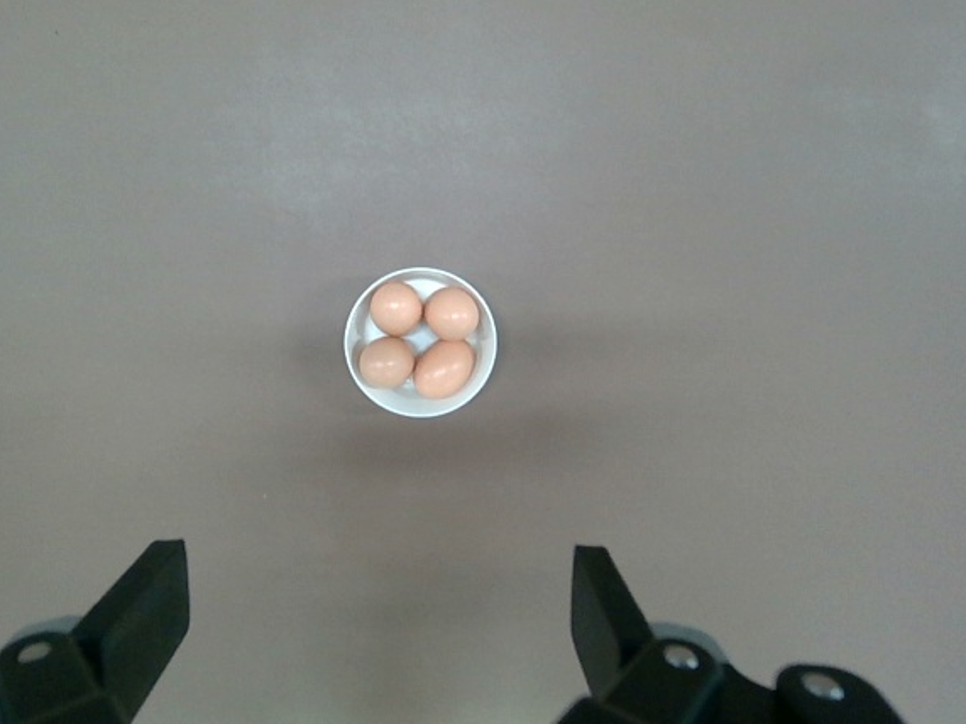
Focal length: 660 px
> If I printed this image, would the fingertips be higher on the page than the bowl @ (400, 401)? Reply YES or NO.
NO
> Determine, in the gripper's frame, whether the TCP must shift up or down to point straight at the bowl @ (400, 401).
down
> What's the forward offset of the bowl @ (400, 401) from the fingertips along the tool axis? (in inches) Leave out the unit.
14.3
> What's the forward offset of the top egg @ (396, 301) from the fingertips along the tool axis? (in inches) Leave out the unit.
13.7
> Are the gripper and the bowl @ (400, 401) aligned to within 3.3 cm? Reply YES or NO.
NO
